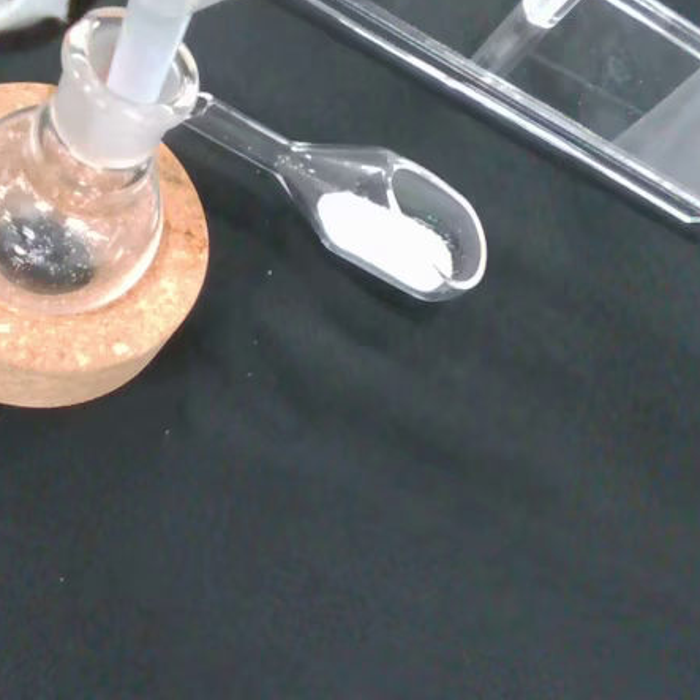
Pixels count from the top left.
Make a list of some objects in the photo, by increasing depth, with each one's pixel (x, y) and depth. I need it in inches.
glass weighing funnel: [380, 210]; 11.8 in
white powder: [402, 247]; 11.9 in

